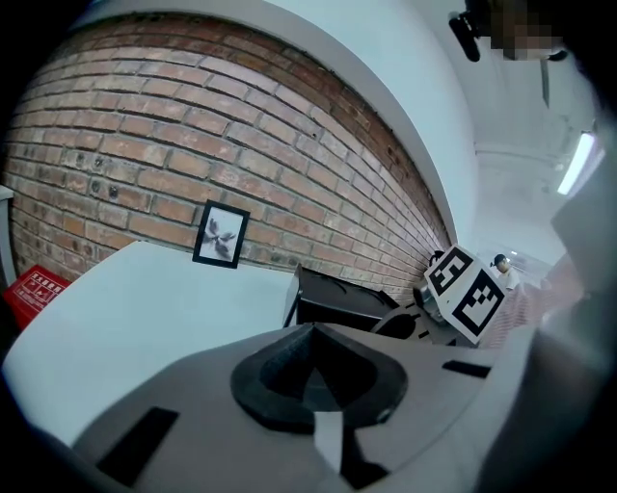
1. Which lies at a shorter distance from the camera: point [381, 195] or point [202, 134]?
point [202, 134]
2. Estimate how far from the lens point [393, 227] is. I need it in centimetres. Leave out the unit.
69.6
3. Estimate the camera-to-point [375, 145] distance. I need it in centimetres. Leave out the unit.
48.8
